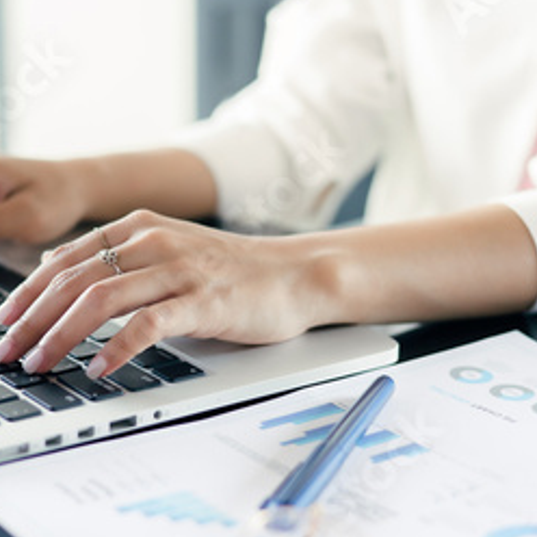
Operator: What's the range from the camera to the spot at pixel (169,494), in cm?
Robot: Close to 77.9 cm.
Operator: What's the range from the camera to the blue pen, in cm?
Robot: Close to 78.7 cm.
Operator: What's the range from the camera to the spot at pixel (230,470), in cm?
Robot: Close to 79.9 cm.
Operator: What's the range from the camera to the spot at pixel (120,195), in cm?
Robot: Close to 124.0 cm.
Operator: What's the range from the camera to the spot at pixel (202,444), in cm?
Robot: Close to 82.6 cm.
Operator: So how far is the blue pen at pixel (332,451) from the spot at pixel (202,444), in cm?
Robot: ~7.3 cm
